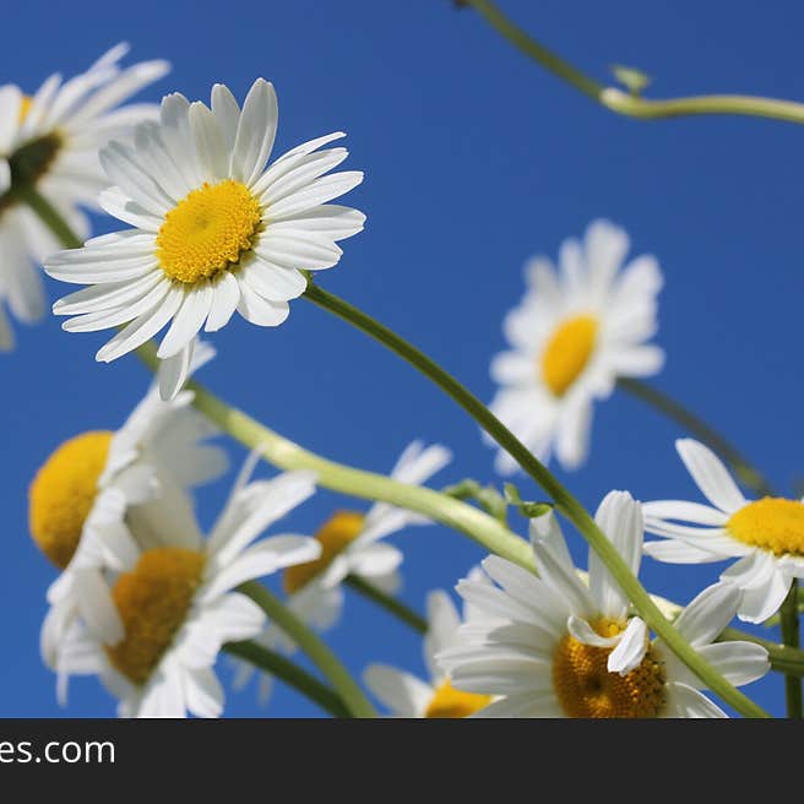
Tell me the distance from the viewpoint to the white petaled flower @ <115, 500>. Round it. about 27 cm
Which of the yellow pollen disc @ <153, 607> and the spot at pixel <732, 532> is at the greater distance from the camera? the yellow pollen disc @ <153, 607>
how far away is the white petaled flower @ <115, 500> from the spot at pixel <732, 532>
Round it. about 8 cm
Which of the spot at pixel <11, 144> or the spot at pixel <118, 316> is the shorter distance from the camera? the spot at pixel <118, 316>
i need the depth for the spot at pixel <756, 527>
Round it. about 23 cm
